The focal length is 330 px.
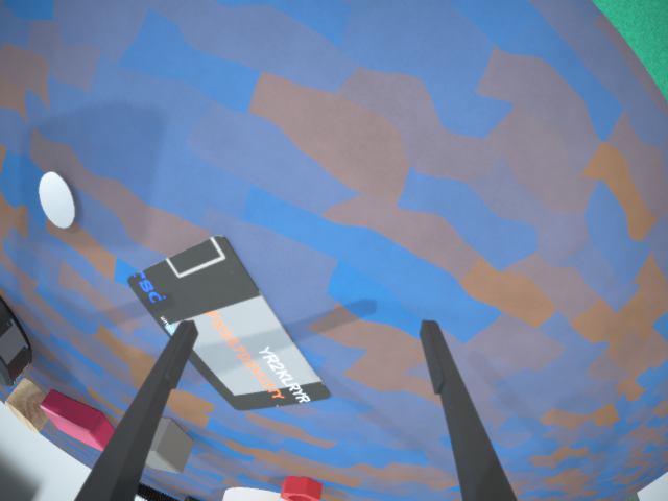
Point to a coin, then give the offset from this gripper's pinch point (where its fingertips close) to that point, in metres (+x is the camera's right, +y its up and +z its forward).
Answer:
(57, 199), offset (-0.102, 0.042, 0.008)

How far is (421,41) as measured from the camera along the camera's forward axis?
6.9cm

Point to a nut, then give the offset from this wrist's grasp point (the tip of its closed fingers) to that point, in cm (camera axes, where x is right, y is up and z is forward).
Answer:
(301, 488), offset (-1.4, -13.6, 8.7)

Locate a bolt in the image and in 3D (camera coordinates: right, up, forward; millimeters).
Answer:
(156, 495), at (-182, -250, 233)

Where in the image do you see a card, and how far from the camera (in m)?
[228,327], 0.119 m

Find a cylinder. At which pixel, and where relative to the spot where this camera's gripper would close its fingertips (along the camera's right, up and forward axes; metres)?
(28, 405), offset (-0.265, -0.117, 0.088)

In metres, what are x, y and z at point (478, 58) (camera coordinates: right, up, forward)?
(0.038, 0.050, 0.069)

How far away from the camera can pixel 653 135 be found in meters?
0.068

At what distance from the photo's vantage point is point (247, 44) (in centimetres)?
7.2

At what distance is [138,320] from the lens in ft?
0.411

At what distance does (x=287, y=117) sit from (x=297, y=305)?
0.203ft

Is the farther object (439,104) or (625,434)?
(625,434)

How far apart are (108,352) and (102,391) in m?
0.057

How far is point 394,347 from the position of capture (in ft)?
0.385

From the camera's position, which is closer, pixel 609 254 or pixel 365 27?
pixel 365 27

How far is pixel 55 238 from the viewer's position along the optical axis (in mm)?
109

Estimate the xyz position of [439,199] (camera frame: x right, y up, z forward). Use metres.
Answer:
(0.030, 0.014, 0.089)

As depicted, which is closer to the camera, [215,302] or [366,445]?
[215,302]

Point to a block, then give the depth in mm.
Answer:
(169, 447), 153 mm

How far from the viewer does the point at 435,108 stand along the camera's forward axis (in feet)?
0.253

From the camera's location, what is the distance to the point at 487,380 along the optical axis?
124 millimetres

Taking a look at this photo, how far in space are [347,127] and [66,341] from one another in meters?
0.197

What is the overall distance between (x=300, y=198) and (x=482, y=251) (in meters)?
0.058
